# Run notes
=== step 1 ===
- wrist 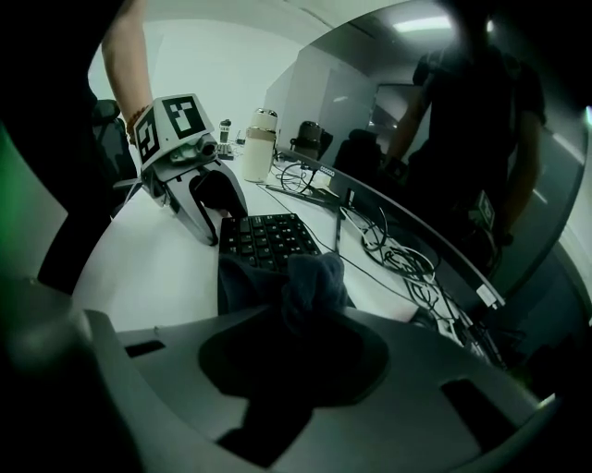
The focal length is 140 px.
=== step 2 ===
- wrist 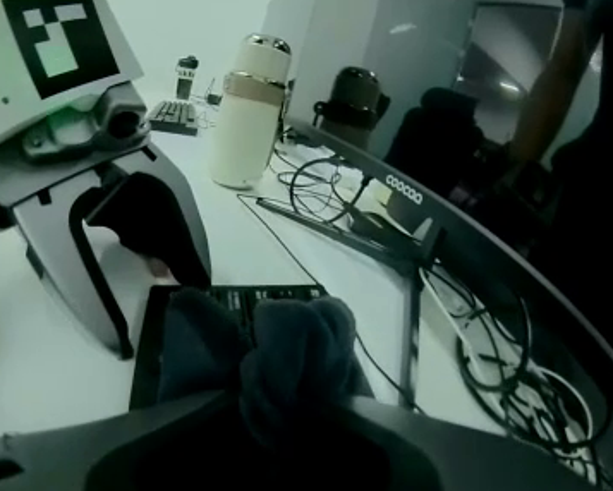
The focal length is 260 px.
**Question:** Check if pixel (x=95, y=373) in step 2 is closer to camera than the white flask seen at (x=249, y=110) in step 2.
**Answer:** Yes

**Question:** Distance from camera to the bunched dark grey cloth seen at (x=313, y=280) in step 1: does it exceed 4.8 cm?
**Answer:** Yes

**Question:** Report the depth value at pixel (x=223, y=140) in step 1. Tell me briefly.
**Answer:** Depth: 109.0 cm.

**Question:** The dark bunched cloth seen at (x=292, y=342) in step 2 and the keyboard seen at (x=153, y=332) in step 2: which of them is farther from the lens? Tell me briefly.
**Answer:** The keyboard.

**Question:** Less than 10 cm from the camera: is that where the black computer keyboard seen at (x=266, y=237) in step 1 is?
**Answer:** No

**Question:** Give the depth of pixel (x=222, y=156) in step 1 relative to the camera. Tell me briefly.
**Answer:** The depth is 57.0 cm.

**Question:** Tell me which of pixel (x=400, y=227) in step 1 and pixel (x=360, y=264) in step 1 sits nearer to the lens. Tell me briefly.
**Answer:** Pixel (x=360, y=264) in step 1 sits closer.

